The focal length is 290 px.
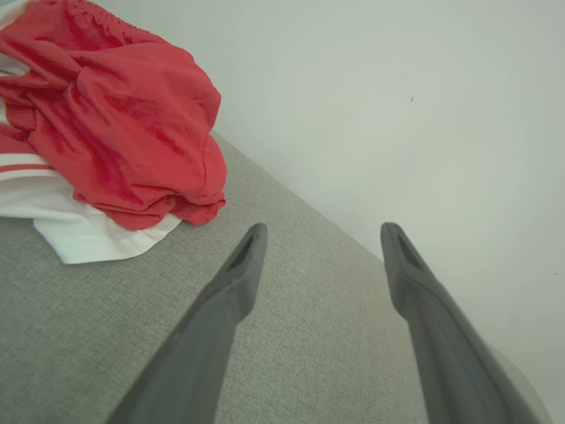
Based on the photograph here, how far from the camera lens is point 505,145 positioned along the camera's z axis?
20.65 inches

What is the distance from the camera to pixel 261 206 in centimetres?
37.3

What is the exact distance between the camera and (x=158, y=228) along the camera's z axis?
249 millimetres

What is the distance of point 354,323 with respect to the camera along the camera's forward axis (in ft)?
0.996

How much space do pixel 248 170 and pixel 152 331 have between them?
0.930 feet

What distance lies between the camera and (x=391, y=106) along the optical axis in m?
0.542

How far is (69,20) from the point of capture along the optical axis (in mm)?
245

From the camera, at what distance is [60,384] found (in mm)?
155

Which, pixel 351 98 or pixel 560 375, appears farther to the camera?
pixel 560 375

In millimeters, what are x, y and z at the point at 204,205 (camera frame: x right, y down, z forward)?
(-69, -6, 273)

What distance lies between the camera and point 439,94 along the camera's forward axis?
517 millimetres

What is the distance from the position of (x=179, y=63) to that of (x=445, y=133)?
1.645ft

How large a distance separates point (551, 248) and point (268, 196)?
0.680 meters

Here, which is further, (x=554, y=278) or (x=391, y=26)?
(x=554, y=278)

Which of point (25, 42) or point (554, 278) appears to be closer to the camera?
point (25, 42)

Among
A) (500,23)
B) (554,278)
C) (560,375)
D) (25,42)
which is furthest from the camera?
(560,375)

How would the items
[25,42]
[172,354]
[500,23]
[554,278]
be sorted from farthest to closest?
[554,278] > [500,23] > [25,42] > [172,354]

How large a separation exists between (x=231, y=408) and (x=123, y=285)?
0.359 feet

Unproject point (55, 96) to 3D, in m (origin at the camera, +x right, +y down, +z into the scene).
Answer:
(-0.156, -0.079, 0.215)

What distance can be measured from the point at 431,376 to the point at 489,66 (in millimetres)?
631

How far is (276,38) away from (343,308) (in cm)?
49.1

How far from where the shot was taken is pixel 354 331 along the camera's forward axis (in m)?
0.296

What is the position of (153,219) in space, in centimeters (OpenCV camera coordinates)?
(-10.1, 0.7, 24.0)
